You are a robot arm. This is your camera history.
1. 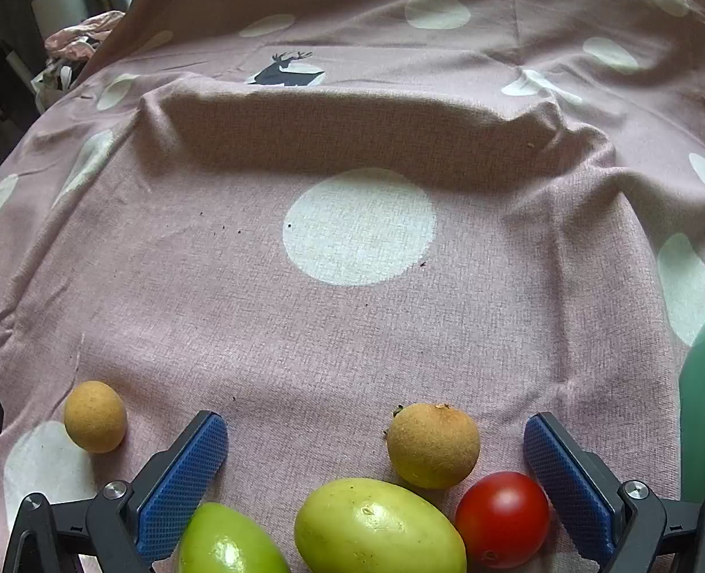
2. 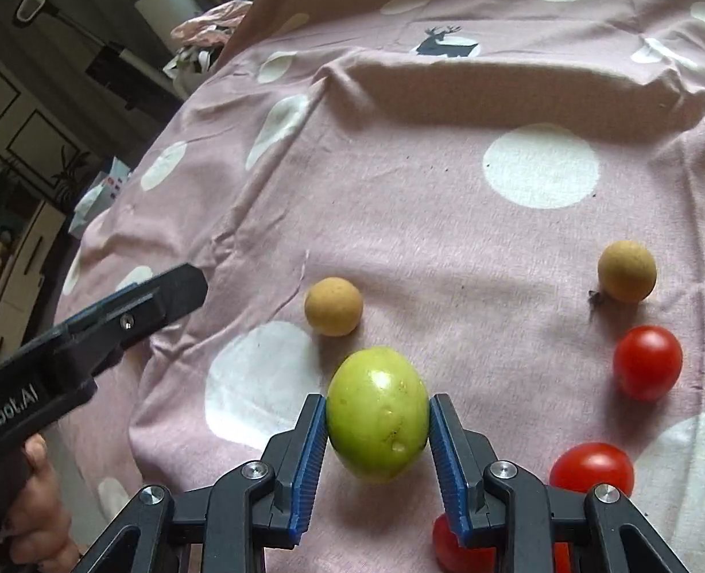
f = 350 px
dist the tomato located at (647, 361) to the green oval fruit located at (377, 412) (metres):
0.093
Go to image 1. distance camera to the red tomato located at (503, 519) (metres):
0.068
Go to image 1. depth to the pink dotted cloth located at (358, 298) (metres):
0.134
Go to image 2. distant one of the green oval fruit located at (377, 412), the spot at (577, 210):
spot at (577, 210)
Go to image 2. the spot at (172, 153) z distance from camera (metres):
0.355
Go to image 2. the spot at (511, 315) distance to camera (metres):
0.137
